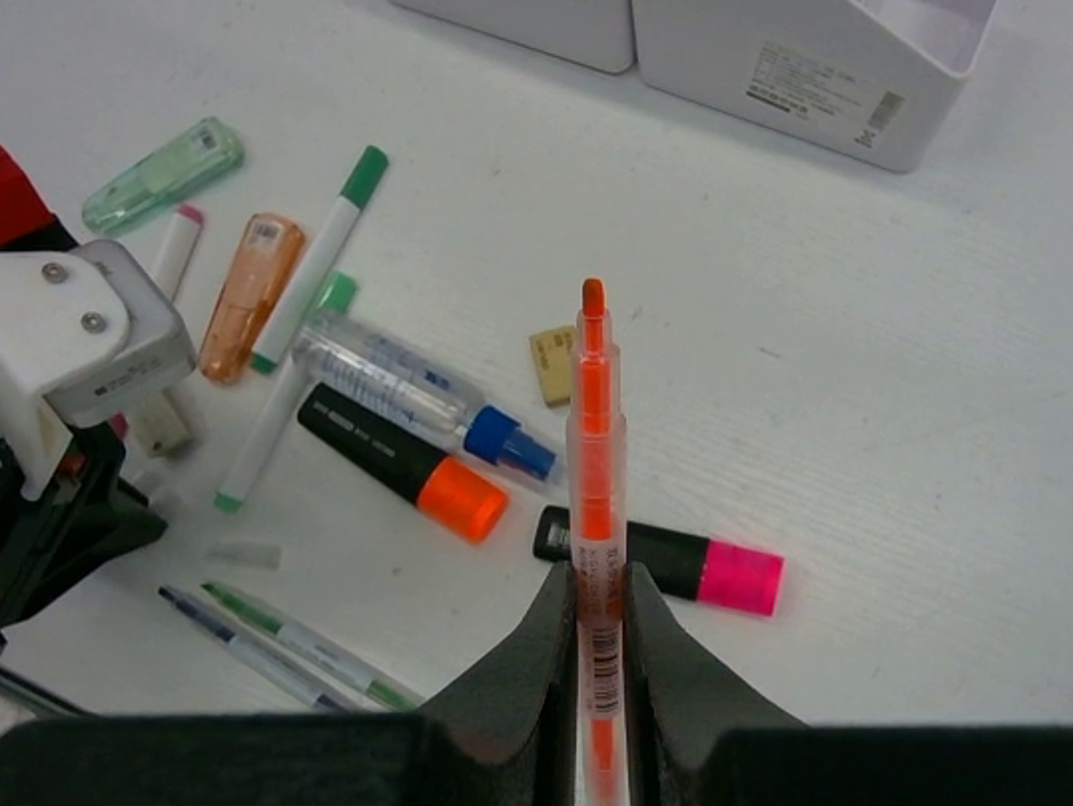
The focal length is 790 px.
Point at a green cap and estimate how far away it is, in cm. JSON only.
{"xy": [369, 166], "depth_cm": 38.1}
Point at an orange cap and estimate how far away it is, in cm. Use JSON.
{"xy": [459, 497], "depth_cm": 33.8}
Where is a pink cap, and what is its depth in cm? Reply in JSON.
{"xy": [742, 577], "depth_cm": 32.3}
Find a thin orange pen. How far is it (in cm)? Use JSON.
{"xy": [597, 421], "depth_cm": 12.4}
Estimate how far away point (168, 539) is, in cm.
36.2
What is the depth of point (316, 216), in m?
0.39
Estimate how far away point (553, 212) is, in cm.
37.6
